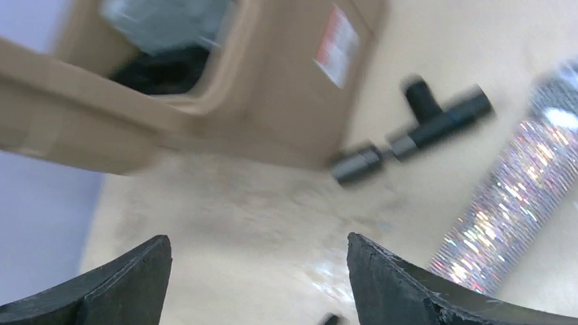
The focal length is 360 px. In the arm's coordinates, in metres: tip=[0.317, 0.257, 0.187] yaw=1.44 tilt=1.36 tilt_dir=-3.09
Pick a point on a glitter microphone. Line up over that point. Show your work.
Glitter microphone: at (544, 158)
Spot straight below the gripper: (407, 315)
Offset right in the picture ≈ 0.113 m
Offset up in the picture ≈ 0.082 m
Picture right, in the arm's axes = (cos(yaw), sin(yaw)) = (cos(1.44), sin(1.44)) = (0.130, 0.991)
Picture up, in the arm's axes = (-sin(yaw), cos(yaw)) = (-0.991, 0.130)
Move = offset right · picture right + offset up · picture up = 0.113 · (0.130, 0.991) + 0.082 · (-0.991, 0.130) = (-0.067, 0.123) m
Target = tip + move = (0.317, 0.257) + (-0.067, 0.123) = (0.250, 0.380) m
Length of the move = √((-0.067)² + 0.123²) = 0.140 m
Lined up before the move (within 0.02 m)? 0.140 ≥ 0.02, so no
